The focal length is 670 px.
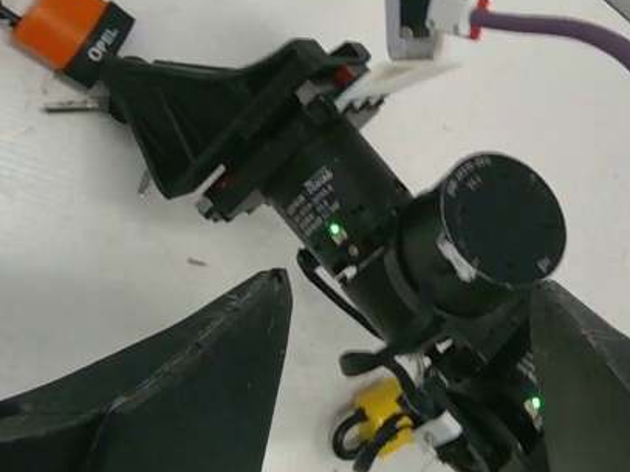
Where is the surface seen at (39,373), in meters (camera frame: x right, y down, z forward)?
(-0.140, 0.071, 0.378)

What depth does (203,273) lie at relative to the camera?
42.5cm

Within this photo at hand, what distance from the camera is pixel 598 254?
661 millimetres

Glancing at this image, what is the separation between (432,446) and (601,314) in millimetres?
447

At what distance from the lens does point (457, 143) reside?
1.769 feet

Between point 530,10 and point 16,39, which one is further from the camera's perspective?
point 530,10

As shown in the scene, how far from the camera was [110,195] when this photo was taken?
392mm

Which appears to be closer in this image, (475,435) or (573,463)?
(573,463)

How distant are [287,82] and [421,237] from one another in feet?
0.306

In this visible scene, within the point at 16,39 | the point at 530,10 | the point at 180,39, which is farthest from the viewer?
the point at 530,10

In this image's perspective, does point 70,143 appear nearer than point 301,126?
No

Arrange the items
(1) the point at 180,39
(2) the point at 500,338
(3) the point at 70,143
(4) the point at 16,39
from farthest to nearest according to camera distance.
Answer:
(1) the point at 180,39 → (3) the point at 70,143 → (4) the point at 16,39 → (2) the point at 500,338

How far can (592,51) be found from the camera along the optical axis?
0.642 metres

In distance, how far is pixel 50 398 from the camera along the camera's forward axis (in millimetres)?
87

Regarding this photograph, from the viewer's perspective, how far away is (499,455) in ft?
0.956

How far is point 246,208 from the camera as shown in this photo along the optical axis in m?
0.346

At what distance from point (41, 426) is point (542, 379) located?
0.294 feet

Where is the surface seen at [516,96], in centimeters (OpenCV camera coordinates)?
(18.1, -12.5, 57.9)

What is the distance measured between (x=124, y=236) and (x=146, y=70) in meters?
0.103

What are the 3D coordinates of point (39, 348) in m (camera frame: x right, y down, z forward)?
(-0.140, 0.058, 0.377)

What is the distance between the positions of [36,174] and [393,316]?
0.202m

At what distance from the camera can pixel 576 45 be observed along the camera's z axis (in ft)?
2.053

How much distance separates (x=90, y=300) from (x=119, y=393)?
0.317 metres
